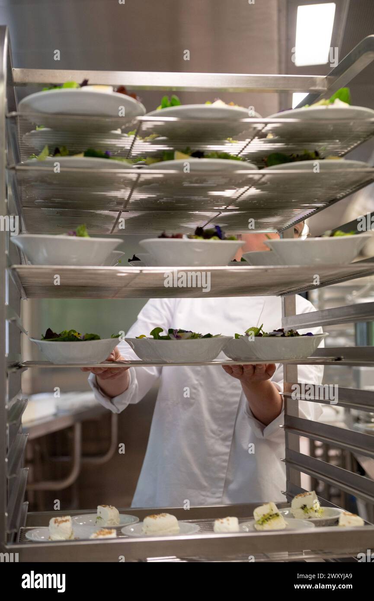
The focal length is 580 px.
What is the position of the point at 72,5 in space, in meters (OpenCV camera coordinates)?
(-0.31, -0.79, 1.55)

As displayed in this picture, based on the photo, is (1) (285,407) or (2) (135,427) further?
(2) (135,427)

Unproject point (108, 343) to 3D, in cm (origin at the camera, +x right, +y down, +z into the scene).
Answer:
(-14, 8, 103)

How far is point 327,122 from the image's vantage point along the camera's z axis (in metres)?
0.98

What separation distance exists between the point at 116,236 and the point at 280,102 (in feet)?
3.09

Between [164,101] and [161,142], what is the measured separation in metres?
0.08

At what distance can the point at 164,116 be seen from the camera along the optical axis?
3.15ft

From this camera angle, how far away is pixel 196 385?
171cm

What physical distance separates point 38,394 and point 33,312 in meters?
0.46

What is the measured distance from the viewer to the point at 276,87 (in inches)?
44.9

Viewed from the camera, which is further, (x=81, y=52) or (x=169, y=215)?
(x=81, y=52)

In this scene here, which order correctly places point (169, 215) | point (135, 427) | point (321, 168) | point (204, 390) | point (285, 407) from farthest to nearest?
point (135, 427), point (204, 390), point (285, 407), point (169, 215), point (321, 168)

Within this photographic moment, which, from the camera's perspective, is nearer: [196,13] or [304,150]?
[304,150]

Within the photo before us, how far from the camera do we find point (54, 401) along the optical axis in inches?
120

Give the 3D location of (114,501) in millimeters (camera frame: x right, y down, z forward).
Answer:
(-411, 1147, 3312)

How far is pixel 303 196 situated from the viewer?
3.74 ft

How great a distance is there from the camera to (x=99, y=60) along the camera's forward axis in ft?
5.94

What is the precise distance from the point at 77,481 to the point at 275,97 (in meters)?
2.31

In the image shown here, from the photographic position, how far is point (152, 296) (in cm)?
121

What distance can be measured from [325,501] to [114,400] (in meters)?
0.56

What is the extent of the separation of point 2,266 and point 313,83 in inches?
29.8

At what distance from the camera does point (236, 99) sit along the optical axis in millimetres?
1970

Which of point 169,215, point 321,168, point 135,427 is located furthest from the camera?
point 135,427
